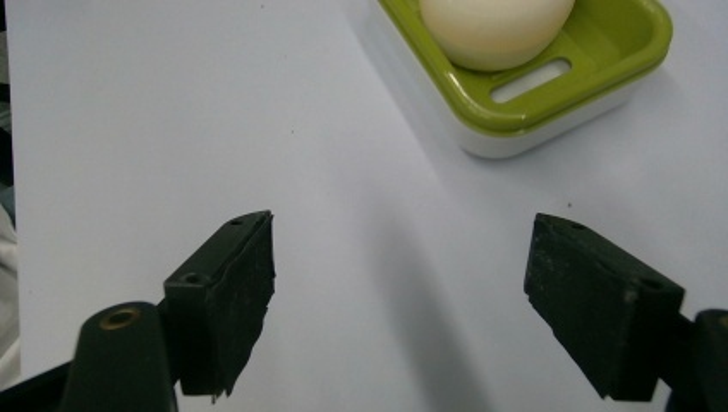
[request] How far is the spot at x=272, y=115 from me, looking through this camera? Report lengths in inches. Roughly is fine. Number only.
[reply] 8
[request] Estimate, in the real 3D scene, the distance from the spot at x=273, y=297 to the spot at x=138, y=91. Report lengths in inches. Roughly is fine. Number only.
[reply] 6
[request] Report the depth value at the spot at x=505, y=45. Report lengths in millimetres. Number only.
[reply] 157
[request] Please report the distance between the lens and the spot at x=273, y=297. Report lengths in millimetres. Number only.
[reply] 168
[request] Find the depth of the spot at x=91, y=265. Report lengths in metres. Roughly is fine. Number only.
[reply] 0.19
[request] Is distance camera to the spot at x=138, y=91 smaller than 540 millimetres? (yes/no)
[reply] yes
